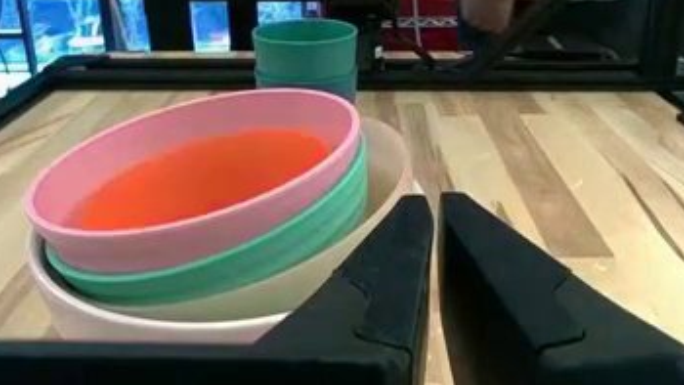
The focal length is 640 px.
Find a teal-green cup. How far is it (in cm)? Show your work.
Location: (305, 47)
Edge pixels: (255, 50), (356, 50)
Size in the image = 356 − 255 = 101 px
Physical size ≈ 7.2 cm
Depth = focal length × physical size ÷ size in the image = 640 × 7.2 ÷ 101 = 45.6 cm
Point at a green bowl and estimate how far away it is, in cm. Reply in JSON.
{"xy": [266, 256], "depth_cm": 23.4}
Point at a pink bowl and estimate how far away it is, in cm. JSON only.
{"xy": [161, 247], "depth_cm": 22.3}
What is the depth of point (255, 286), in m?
0.231
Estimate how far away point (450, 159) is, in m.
0.576
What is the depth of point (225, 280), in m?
0.230
